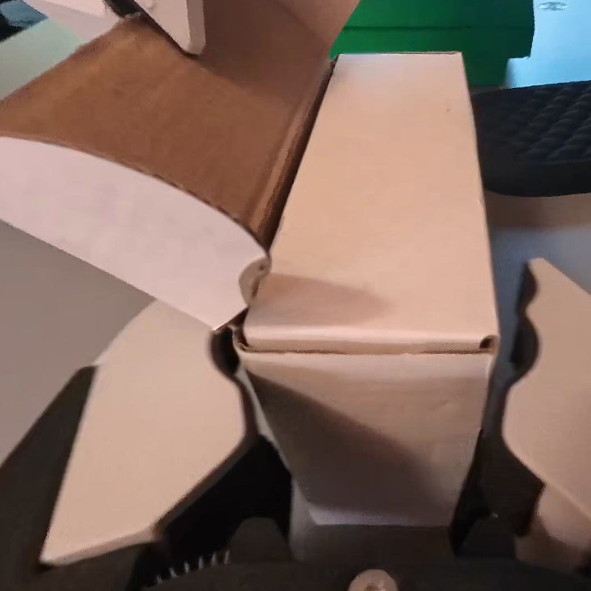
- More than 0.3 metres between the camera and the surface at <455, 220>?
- no
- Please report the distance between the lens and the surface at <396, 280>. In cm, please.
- 9.4 centimetres
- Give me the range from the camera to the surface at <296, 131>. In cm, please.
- 14.6 centimetres
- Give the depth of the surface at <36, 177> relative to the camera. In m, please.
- 0.068 metres
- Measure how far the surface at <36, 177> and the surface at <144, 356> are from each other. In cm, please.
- 4.0 centimetres
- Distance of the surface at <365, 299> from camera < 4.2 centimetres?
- no
